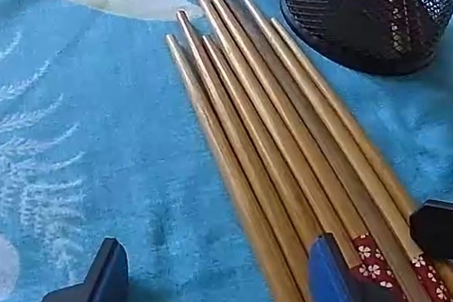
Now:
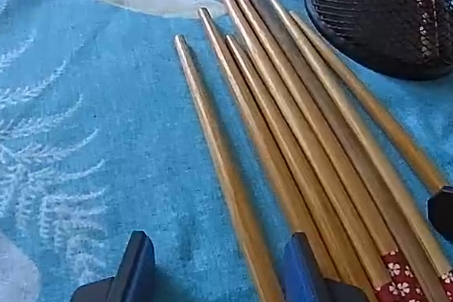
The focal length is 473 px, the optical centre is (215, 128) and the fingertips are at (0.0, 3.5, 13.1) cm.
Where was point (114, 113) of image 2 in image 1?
[93, 109]
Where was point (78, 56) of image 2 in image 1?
[60, 57]
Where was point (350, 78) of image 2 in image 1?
[323, 76]
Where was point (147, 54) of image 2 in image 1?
[126, 55]
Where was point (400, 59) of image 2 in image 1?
[373, 55]
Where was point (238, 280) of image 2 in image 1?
[209, 262]
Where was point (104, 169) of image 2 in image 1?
[82, 160]
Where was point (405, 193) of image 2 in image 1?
[378, 187]
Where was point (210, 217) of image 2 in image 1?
[182, 204]
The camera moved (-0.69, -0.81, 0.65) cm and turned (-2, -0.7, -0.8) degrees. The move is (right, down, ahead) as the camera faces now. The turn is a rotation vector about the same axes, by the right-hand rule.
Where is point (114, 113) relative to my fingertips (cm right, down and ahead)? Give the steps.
In image 1: (93, 109)
Lens distortion: small
With the camera's turn undone = (93, 109) rotated by (2, 0.7, 0.8) degrees = (99, 91)
Disparity in y = 91 - 113 = -22 px
Pixels from centre = 91 - 128 = -37 px
Depth = (focal length * move down - pixels from centre * move ahead) / disparity = (473 * (-0.81) - (-37) * 0.65) / (-22) = (-383.13 - (-24.05)) / (-22) = -359.08 / (-22) = 16.3 cm
Right of the camera = (x - centre x) * depth / focal length = (114 - 215) * 16.3 / 473 = -3.5 cm
Down from the camera = (y - centre y) * depth / focal length = (113 - 128) * 16.3 / 473 = -0.5 cm
Offset = (right, down, depth) - fingertips = (-3.5, -0.5, 16.3) - (0.0, 3.5, 13.1) = (-3.5, -4.0, 3.2) cm
Is that point where the fingertips would close? no
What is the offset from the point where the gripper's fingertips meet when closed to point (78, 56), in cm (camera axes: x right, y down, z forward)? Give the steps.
In image 1: (60, 57)
Lens distortion: small
With the camera's turn undone = (60, 57) rotated by (2, 0.7, 0.8) degrees = (67, 38)
Disparity in y = 38 - 56 = -18 px
Pixels from centre = 38 - 128 = -90 px
Depth = (focal length * move down - pixels from centre * move ahead) / disparity = (473 * (-0.81) - (-90) * 0.65) / (-18) = (-383.13 - (-58.5)) / (-18) = -324.63 / (-18) = 18.0 cm
Right of the camera ~ -5.4 cm
Down from the camera ~ -2.9 cm
Offset = (right, down, depth) - fingertips = (-5.4, -2.9, 18.0) - (0.0, 3.5, 13.1) = (-5.4, -6.4, 4.9) cm
Is that point where the fingertips would close? no
